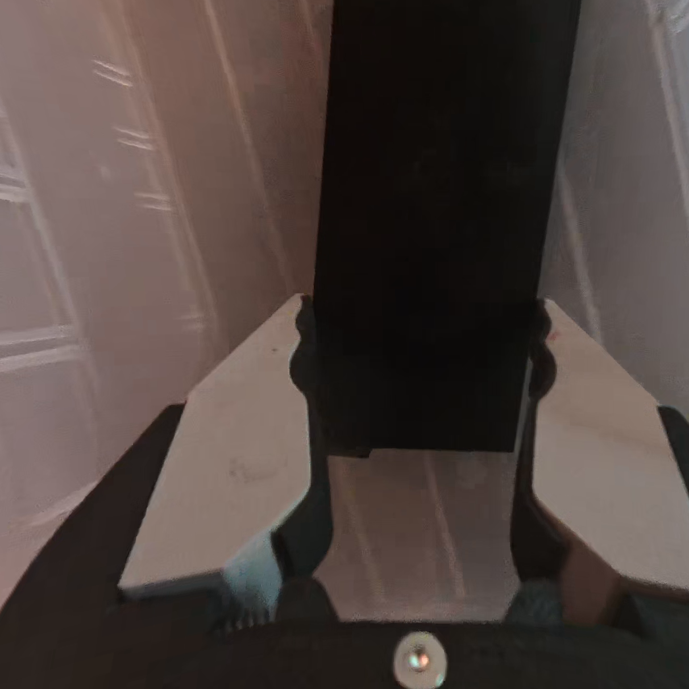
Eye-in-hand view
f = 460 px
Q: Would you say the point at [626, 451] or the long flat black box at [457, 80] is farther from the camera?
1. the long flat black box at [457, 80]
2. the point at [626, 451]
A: 1
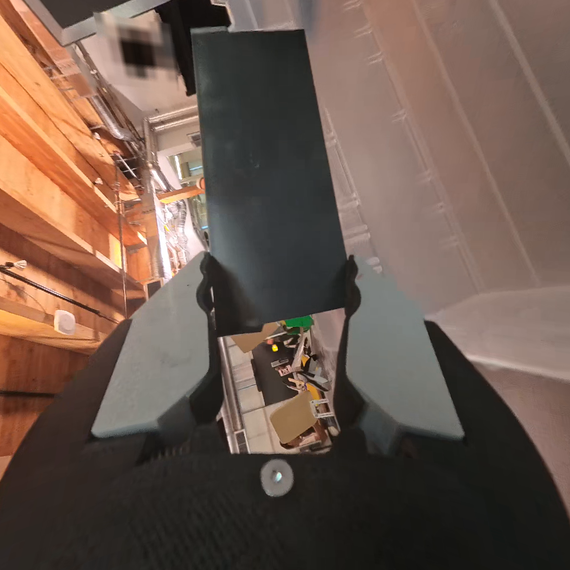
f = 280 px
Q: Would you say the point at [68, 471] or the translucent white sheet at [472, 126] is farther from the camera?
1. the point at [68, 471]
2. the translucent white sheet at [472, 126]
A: 2
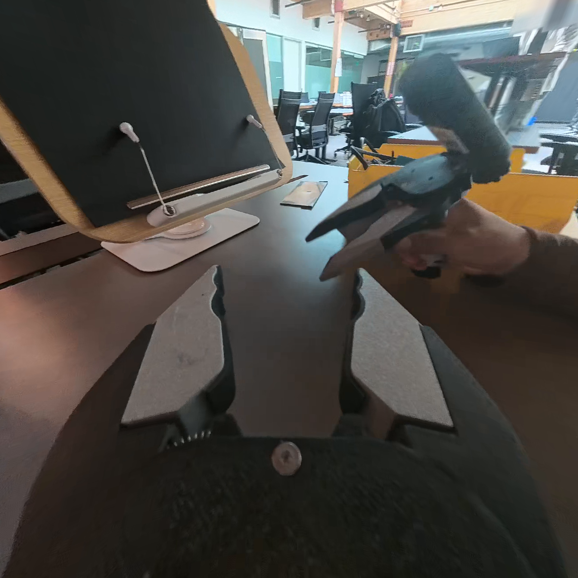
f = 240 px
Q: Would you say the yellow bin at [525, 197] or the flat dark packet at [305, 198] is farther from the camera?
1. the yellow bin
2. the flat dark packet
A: 2
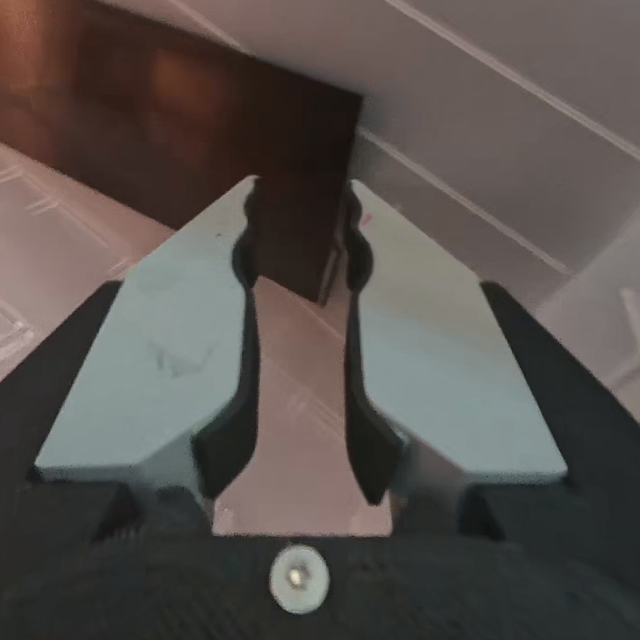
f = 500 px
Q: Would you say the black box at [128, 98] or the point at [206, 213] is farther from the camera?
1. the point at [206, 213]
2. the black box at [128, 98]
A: 2
